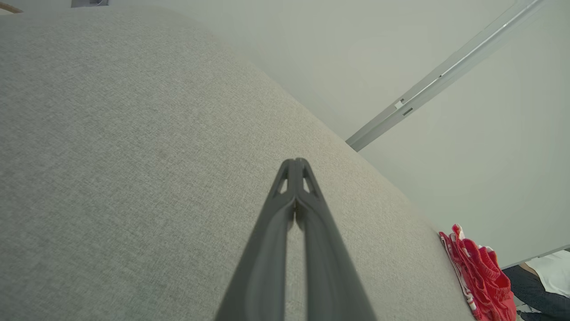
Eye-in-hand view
(1) Pixel (78, 80) — depth? Report lengths in mm. Just the number.
Solution: 190
(2) Need depth of pixel (425, 160) from the camera. Report lengths in mm. Just the number.
Solution: 839
(3) Which one's nearer, pixel (146, 244) or pixel (168, 162)?
Solution: pixel (146, 244)
